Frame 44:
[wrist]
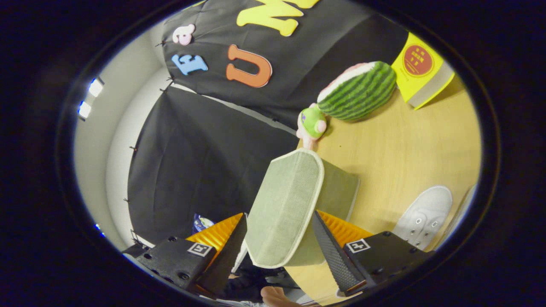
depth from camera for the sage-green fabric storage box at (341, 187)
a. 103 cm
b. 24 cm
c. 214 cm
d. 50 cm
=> b. 24 cm
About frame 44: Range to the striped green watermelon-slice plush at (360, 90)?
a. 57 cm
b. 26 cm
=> b. 26 cm
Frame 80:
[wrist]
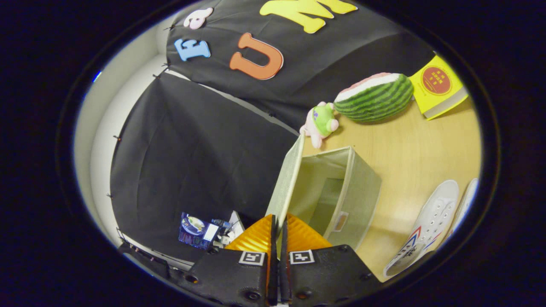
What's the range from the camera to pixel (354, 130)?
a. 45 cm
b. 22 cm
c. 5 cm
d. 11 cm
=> a. 45 cm
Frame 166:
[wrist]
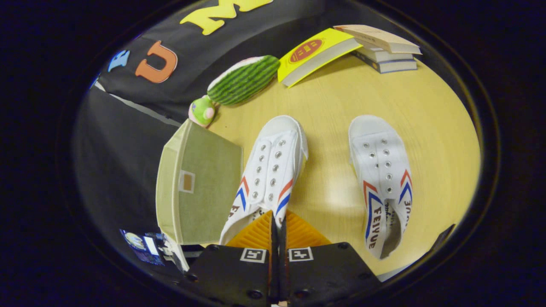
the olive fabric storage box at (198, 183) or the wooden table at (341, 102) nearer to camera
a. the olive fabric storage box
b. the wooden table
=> a. the olive fabric storage box
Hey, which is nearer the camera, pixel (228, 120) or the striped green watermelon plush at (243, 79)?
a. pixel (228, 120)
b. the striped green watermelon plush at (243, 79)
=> b. the striped green watermelon plush at (243, 79)
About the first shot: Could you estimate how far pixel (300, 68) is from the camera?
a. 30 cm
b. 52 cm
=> b. 52 cm
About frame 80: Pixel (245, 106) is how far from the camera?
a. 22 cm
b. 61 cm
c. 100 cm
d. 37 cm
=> c. 100 cm
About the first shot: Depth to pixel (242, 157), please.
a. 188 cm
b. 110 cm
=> b. 110 cm
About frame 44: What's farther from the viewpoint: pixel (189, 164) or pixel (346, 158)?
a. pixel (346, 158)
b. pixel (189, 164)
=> b. pixel (189, 164)
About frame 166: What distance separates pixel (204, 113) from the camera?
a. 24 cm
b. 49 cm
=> b. 49 cm
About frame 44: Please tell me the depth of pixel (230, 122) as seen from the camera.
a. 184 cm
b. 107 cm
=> b. 107 cm
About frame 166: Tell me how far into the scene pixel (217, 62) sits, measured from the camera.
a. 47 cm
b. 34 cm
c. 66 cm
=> a. 47 cm
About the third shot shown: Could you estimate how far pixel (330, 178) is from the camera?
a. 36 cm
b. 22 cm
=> b. 22 cm
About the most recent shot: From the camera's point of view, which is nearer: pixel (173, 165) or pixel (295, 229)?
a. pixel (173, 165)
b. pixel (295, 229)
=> b. pixel (295, 229)
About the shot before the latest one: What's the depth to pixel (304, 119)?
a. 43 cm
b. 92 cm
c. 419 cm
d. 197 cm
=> b. 92 cm
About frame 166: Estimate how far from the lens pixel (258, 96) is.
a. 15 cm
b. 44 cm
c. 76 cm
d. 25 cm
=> b. 44 cm
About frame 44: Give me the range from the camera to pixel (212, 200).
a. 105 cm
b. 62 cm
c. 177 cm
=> a. 105 cm
